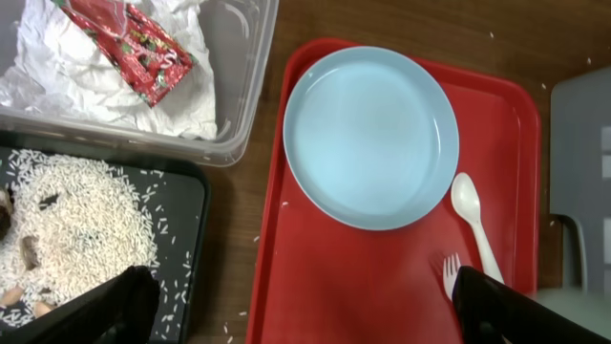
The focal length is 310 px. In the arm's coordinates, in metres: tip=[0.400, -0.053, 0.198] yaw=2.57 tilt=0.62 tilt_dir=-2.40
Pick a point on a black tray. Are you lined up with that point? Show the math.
Black tray: at (183, 186)
Where the gripper would land, going straight down: (266, 238)
Offset right in the picture ≈ -0.077 m
Offset up in the picture ≈ 0.047 m
Picture right, in the arm's axes = (cos(yaw), sin(yaw)) = (cos(2.57), sin(2.57)) = (-0.841, 0.541)
Picture up, in the arm's axes = (-sin(yaw), cos(yaw)) = (-0.541, -0.841)
Move = offset right × picture right + offset up × picture up = -0.077 × (-0.841, 0.541) + 0.047 × (-0.541, -0.841) = (0.039, -0.081) m
Target = tip + move = (0.400, -0.053) + (0.039, -0.081) = (0.439, -0.134) m
Length of the move = √(0.039² + (-0.081)²) = 0.090 m
Lined up (within 0.02 m)? 0.090 ≥ 0.02, so no
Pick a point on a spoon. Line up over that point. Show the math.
Spoon: at (465, 200)
Where the gripper would land, going straight down: (266, 238)
Offset right in the picture ≈ 0.209 m
Offset up in the picture ≈ 0.041 m
Picture right, in the arm's axes = (cos(yaw), sin(yaw)) = (cos(2.57), sin(2.57)) = (-0.841, 0.541)
Picture up, in the arm's axes = (-sin(yaw), cos(yaw)) = (-0.541, -0.841)
Move = offset right × picture right + offset up × picture up = 0.209 × (-0.841, 0.541) + 0.041 × (-0.541, -0.841) = (-0.198, 0.079) m
Target = tip + move = (0.400, -0.053) + (-0.198, 0.079) = (0.202, 0.026) m
Length of the move = √((-0.198)² + 0.079²) = 0.213 m
Lined up before the move (within 0.02 m)? 0.213 ≥ 0.02, so no
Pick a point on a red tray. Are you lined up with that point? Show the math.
Red tray: at (348, 290)
Where the gripper would land, going straight down: (266, 238)
Offset right in the picture ≈ 0.083 m
Offset up in the picture ≈ -0.050 m
Picture right, in the arm's axes = (cos(yaw), sin(yaw)) = (cos(2.57), sin(2.57)) = (-0.841, 0.541)
Picture up, in the arm's axes = (-sin(yaw), cos(yaw)) = (-0.541, -0.841)
Move = offset right × picture right + offset up × picture up = 0.083 × (-0.841, 0.541) + (-0.050) × (-0.541, -0.841) = (-0.043, 0.087) m
Target = tip + move = (0.400, -0.053) + (-0.043, 0.087) = (0.357, 0.034) m
Length of the move = √((-0.043)² + 0.087²) = 0.097 m
Lined up (within 0.02 m)? 0.097 ≥ 0.02, so no
